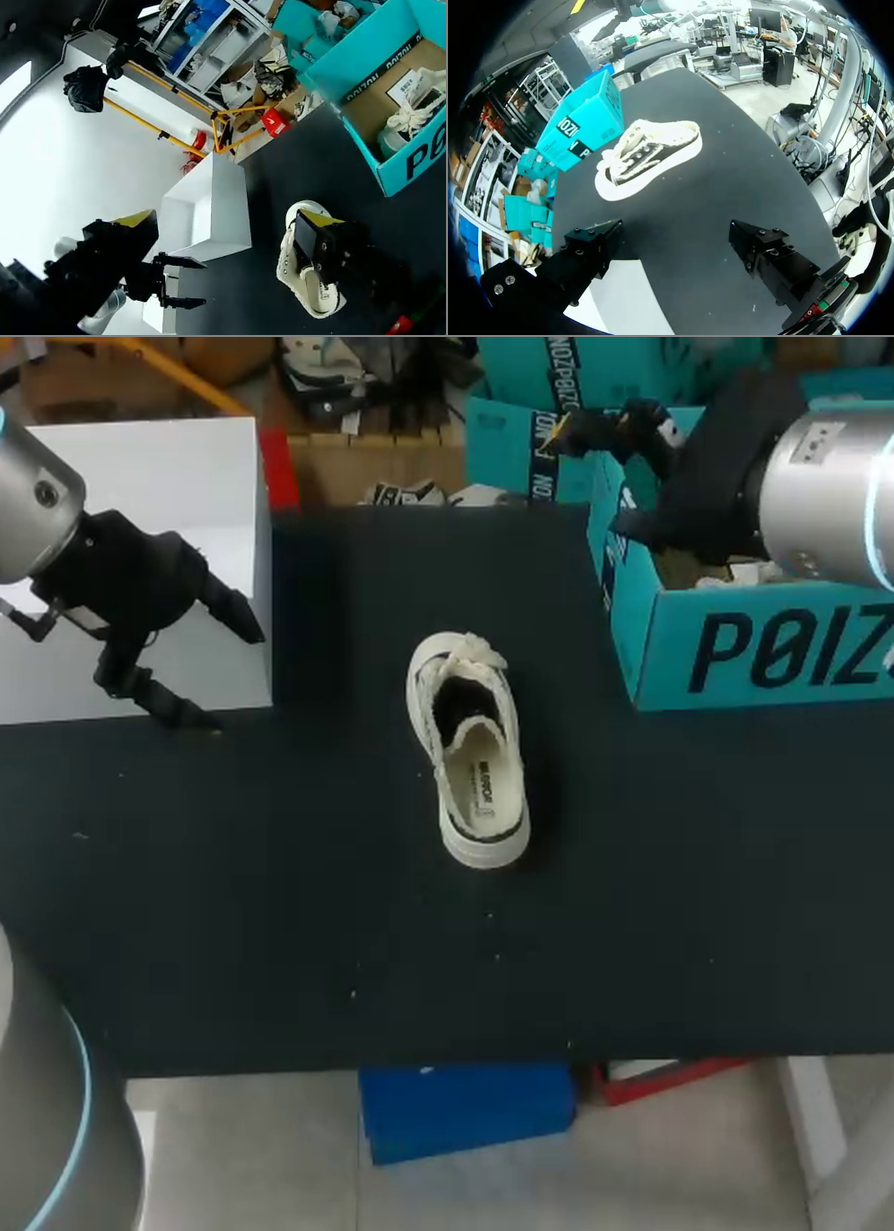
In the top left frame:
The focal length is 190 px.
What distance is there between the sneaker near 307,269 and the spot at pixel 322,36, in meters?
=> About 1.462 meters.
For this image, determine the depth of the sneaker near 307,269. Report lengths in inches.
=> About 10.5 inches.
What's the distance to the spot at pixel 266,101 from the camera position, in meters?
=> About 2.069 meters.
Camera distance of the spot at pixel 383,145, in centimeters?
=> About 25.6 centimeters.
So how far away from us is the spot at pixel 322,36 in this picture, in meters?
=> About 0.992 meters.
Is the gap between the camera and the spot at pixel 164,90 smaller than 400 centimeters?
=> Yes.
